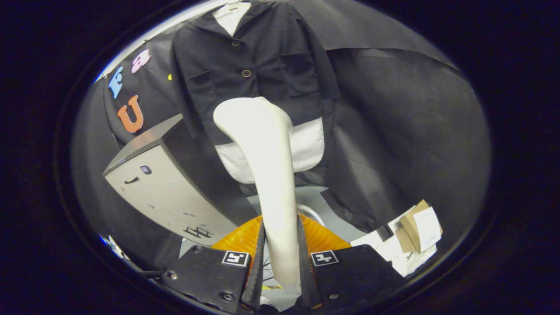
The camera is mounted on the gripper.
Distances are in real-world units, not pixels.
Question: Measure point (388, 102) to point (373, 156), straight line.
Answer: 348 millimeters

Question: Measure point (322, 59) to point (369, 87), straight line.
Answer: 331 millimeters

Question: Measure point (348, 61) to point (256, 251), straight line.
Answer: 722 millimeters

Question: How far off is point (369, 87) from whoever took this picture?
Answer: 416 millimeters

